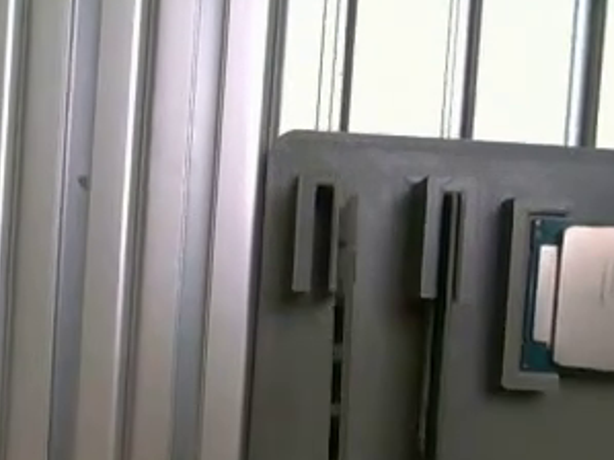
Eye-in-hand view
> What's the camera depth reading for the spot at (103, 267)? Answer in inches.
Approx. 10.1 inches
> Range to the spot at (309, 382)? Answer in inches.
Approx. 9.8 inches
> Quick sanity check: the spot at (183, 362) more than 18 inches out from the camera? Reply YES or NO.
NO
